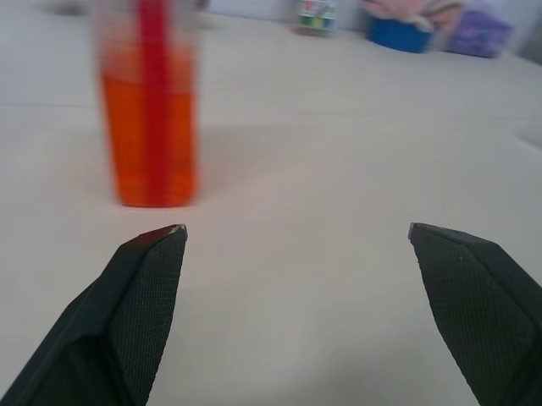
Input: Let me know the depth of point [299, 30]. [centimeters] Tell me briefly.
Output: Looking through the camera, point [299, 30] is about 57.8 centimeters away.
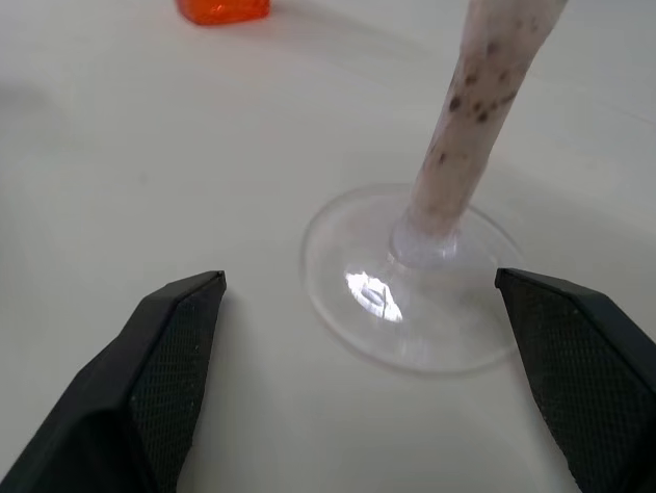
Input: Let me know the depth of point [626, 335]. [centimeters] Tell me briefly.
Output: Looking through the camera, point [626, 335] is about 6.6 centimeters away.
